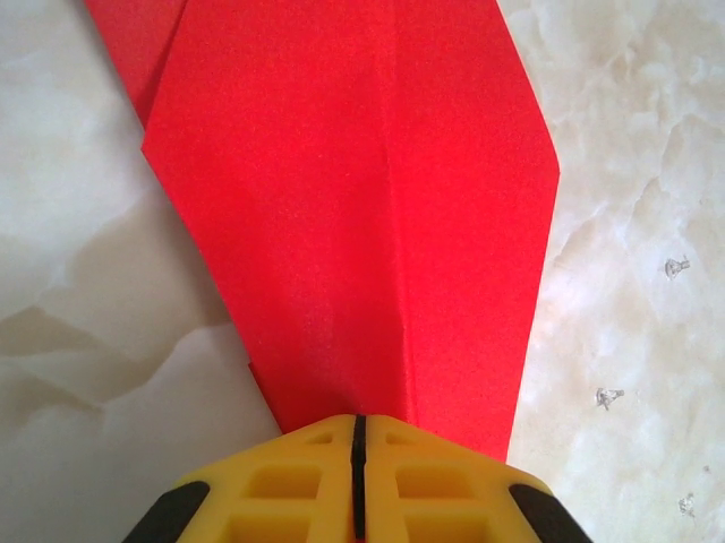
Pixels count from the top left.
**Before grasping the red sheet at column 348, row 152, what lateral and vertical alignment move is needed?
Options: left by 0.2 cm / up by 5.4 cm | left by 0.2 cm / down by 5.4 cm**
left by 0.2 cm / up by 5.4 cm

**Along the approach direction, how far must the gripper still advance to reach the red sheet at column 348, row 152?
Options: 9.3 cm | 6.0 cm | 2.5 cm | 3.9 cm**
2.5 cm

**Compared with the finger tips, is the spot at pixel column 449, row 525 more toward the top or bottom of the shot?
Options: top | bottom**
bottom

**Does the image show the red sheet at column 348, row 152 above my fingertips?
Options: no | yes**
yes

